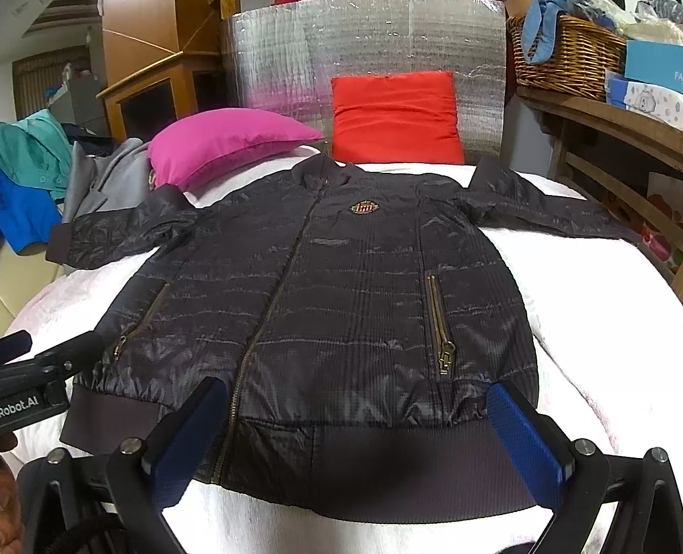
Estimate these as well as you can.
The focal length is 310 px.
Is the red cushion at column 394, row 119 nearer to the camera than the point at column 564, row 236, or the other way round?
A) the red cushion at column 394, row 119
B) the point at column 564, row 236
B

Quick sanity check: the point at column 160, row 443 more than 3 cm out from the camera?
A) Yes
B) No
A

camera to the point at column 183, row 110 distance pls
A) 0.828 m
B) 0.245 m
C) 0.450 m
A

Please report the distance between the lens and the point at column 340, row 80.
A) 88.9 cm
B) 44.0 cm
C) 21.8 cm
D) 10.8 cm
A

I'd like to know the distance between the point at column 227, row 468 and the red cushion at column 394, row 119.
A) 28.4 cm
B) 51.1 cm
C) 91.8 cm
C

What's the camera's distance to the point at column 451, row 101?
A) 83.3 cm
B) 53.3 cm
A

